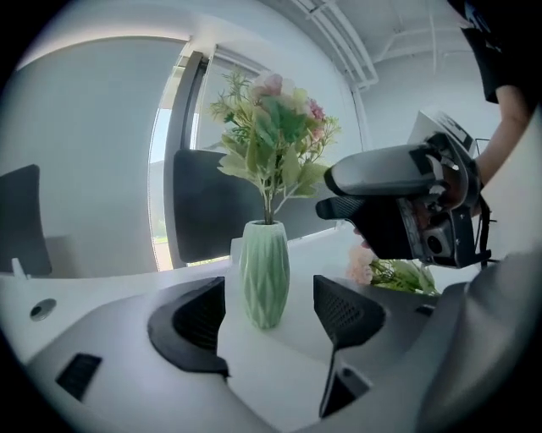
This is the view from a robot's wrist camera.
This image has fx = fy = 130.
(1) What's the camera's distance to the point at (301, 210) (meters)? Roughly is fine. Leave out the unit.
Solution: 0.43
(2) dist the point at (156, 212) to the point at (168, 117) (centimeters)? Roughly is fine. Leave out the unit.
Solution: 39
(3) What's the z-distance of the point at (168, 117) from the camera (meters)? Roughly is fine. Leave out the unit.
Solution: 0.36
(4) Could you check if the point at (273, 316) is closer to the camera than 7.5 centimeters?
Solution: No
